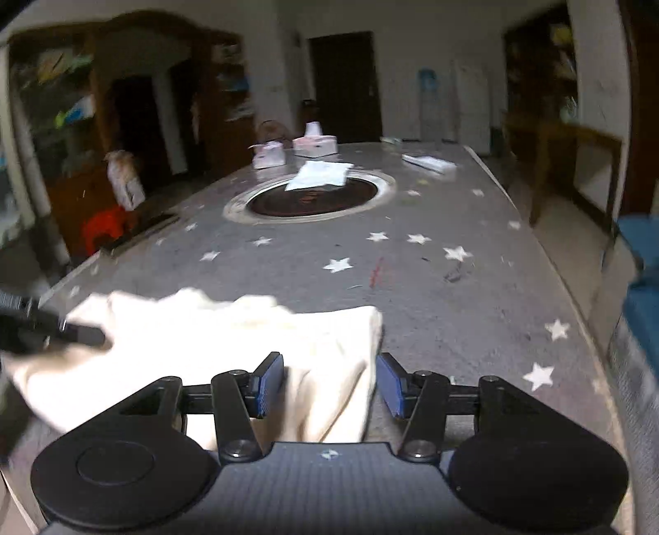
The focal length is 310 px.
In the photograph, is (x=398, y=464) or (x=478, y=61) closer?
(x=398, y=464)

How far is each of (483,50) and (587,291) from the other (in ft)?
13.706

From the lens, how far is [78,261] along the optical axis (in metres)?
1.516

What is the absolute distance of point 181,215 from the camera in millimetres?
545

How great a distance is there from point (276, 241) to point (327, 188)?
233 millimetres

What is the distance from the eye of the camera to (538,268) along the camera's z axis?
259 millimetres

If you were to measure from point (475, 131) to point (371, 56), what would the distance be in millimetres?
1974

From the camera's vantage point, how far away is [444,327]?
21.4 centimetres

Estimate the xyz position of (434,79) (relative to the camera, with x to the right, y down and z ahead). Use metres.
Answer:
(1.601, -3.125, 3.677)

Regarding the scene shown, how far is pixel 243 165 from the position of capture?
3.834 m

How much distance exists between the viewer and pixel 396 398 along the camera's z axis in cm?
10.0

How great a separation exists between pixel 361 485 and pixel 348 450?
11mm

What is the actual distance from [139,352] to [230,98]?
4229 millimetres

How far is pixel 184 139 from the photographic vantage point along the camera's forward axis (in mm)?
4129

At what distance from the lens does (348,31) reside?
3.552 metres

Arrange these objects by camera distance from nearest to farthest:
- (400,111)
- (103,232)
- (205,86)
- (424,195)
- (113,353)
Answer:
(113,353)
(424,195)
(103,232)
(205,86)
(400,111)

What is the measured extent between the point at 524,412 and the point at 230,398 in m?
0.082

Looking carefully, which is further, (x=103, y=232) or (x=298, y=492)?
(x=103, y=232)

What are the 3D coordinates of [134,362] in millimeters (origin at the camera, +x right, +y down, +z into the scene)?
(-141, 56, 184)

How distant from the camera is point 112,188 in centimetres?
183.0

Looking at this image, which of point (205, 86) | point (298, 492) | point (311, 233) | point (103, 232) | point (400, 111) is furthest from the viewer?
point (400, 111)

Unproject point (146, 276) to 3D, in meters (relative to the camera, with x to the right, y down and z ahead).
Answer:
(-0.234, -0.011, 0.341)

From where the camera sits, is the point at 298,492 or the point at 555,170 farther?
the point at 555,170
